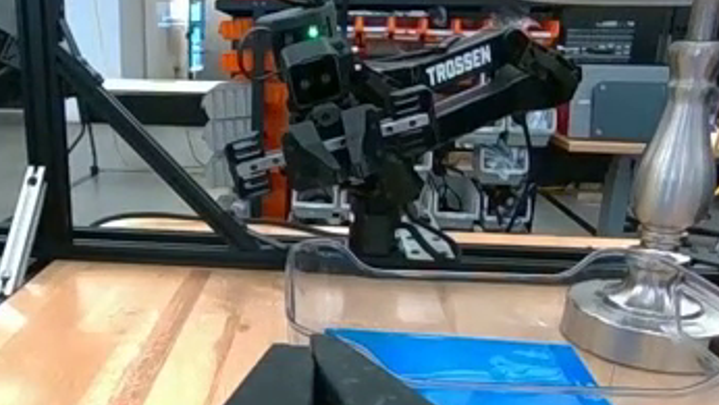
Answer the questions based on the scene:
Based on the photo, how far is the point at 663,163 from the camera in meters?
0.560

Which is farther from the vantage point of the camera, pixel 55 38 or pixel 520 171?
pixel 520 171

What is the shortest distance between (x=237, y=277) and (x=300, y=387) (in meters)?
0.629

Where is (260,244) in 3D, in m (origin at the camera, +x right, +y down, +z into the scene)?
(-0.109, 0.045, 0.727)

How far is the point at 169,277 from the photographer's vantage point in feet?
2.252

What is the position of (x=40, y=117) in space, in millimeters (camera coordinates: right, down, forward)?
(-327, -89, 655)

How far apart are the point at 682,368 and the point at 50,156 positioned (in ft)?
1.982

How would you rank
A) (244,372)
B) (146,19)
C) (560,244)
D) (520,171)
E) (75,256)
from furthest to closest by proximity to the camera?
(146,19) > (520,171) > (560,244) > (75,256) > (244,372)

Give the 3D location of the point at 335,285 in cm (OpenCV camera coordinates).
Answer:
(-2.7, 8.5, 68.9)

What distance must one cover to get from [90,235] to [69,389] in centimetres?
32.4

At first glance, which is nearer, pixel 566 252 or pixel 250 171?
pixel 250 171

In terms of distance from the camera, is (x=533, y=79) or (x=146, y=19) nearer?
(x=533, y=79)

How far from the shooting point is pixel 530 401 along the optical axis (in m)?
0.413

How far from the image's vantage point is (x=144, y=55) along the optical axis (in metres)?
4.097

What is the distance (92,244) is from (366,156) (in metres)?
0.329

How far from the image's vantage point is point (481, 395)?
16.43 inches

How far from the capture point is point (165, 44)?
4.089 meters

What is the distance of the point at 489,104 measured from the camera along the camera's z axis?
0.649 m

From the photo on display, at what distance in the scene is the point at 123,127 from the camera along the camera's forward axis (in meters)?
0.688

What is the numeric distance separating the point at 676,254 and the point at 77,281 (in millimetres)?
544

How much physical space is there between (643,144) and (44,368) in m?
2.030

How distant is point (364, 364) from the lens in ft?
0.305

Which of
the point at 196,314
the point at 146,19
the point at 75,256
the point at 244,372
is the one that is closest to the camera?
the point at 244,372
